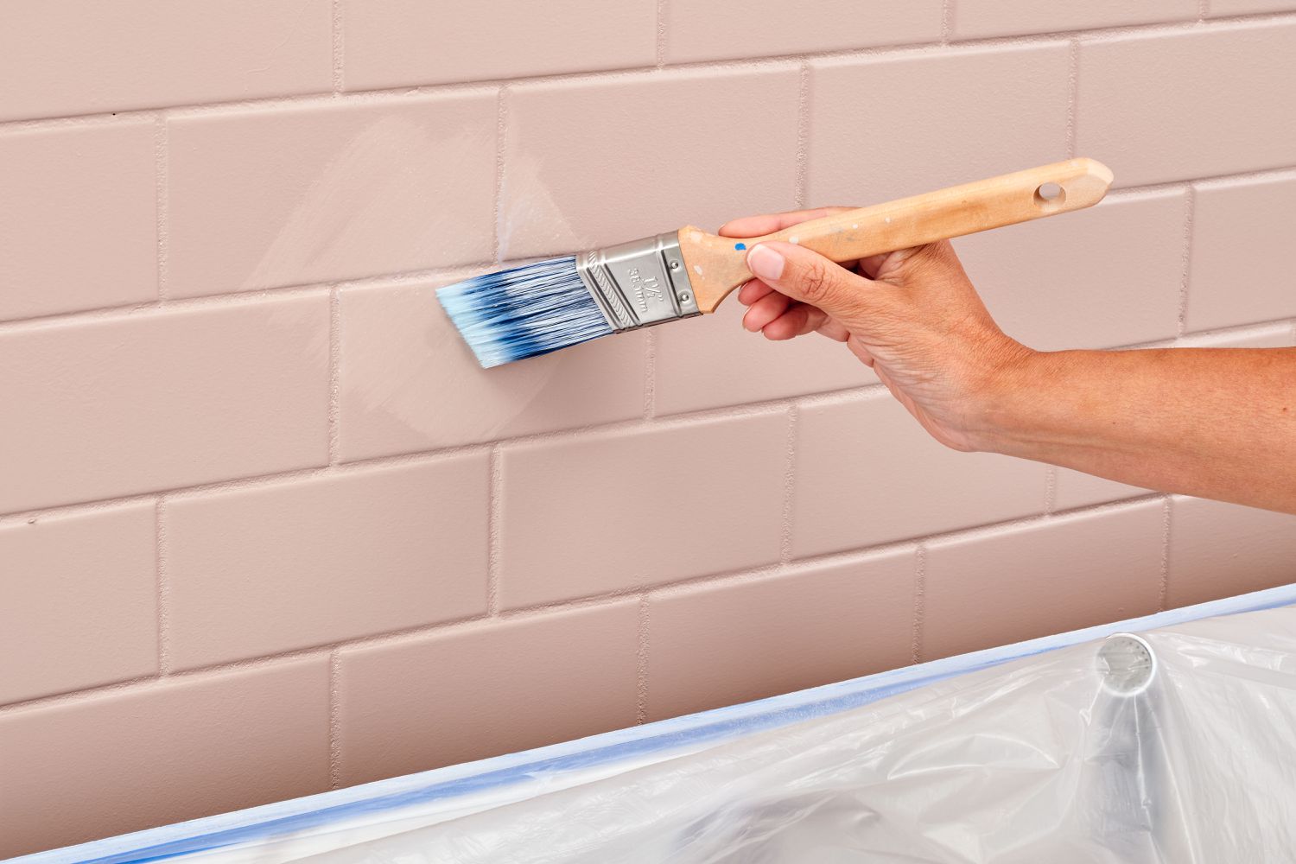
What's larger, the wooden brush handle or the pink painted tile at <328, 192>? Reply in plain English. The wooden brush handle wins.
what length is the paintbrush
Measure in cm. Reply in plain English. Around 27.5 centimeters long.
